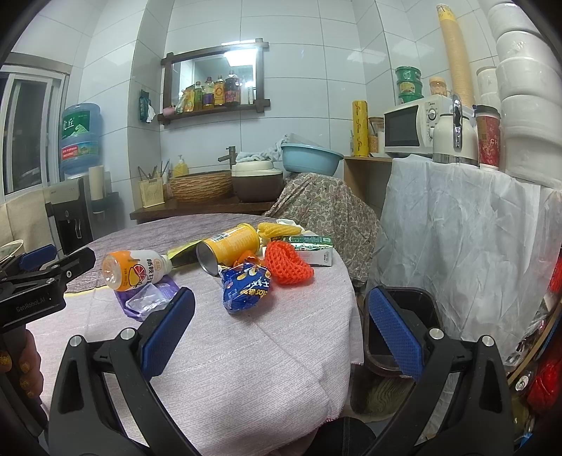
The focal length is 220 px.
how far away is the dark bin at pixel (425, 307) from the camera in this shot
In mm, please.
Roughly 493 mm.
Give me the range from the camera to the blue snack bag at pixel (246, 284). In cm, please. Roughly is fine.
Approximately 27 cm.
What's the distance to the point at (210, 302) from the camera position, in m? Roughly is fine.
Close to 0.30 m.
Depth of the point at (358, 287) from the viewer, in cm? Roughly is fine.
Somewhere near 113 cm.
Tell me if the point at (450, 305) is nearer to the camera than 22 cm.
no
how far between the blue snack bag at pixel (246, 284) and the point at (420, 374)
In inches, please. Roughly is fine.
About 9 in.
